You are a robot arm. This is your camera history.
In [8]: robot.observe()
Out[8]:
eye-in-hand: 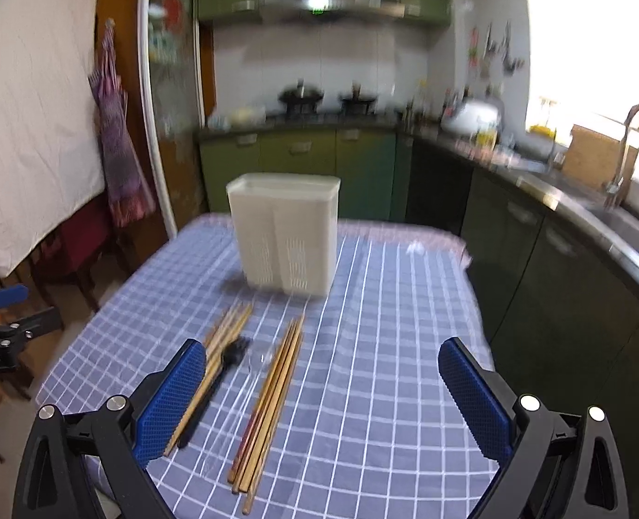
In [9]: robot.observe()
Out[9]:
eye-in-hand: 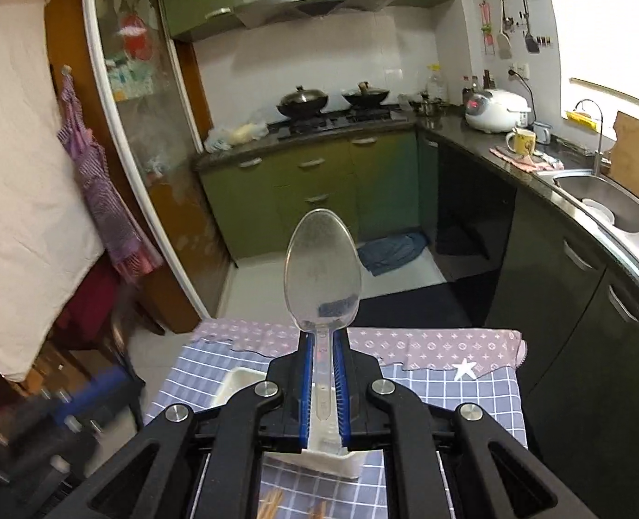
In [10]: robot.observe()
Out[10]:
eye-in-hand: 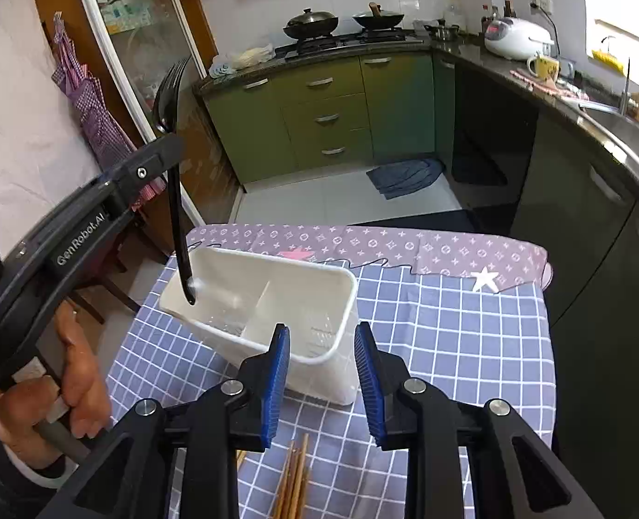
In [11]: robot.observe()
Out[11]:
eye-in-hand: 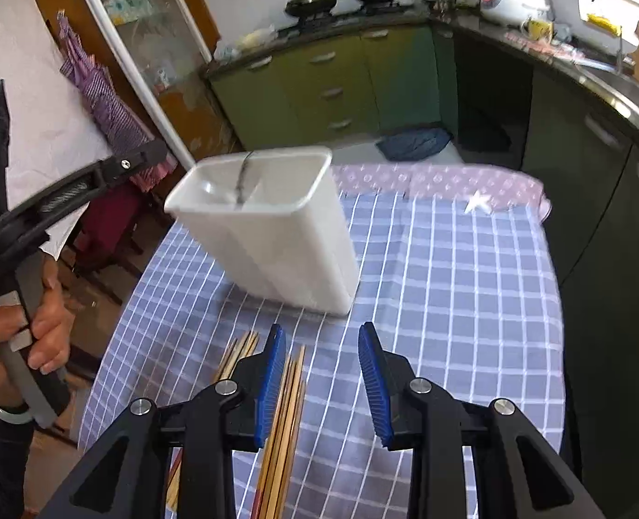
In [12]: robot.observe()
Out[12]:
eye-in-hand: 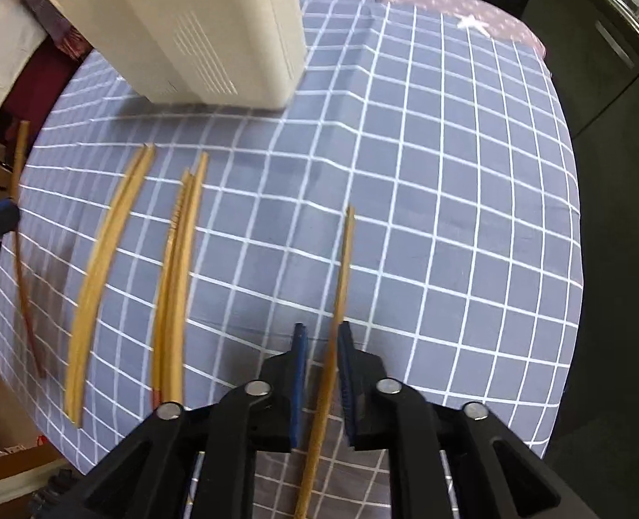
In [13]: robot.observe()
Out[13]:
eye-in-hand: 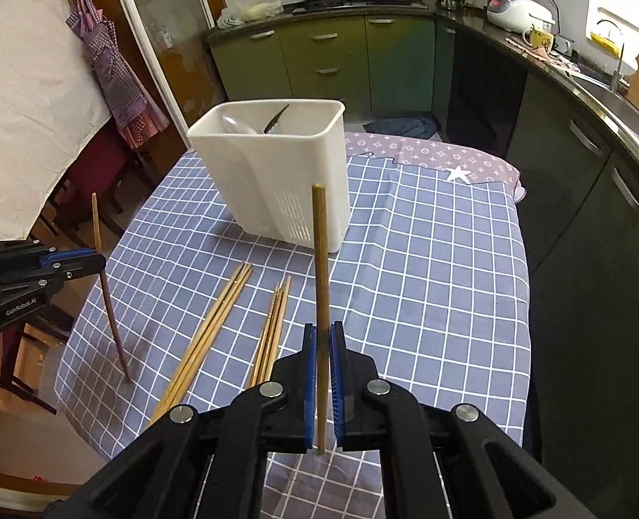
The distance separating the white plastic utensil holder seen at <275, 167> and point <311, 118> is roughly 0.06 m.
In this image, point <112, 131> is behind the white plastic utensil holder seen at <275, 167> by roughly 0.83 m.
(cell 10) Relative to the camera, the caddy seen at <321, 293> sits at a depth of 0.20 m.
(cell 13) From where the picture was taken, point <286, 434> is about 0.06 m away.
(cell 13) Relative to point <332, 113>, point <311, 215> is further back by 0.05 m.
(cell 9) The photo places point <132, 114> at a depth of 0.92 m.
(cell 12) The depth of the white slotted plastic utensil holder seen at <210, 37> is 0.11 m.
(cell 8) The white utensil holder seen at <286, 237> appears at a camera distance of 0.37 m.
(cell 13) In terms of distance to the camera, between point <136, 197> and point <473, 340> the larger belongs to point <136, 197>.
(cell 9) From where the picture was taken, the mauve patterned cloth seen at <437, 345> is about 0.42 m away.
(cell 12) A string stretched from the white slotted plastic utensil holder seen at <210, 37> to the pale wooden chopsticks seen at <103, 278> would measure 0.17 m.
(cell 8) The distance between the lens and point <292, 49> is 1.74 m.
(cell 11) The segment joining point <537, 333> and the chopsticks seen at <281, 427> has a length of 0.26 m.
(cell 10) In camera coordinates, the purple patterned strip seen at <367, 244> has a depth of 0.40 m.
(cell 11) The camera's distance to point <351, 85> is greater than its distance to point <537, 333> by 1.19 m.
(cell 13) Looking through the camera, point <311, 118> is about 0.24 m away.
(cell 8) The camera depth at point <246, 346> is 0.34 m.
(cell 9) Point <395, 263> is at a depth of 1.70 m.
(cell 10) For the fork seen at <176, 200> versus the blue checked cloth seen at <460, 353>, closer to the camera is the fork.
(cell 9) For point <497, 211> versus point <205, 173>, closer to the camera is point <497, 211>.
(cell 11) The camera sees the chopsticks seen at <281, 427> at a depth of 0.23 m.
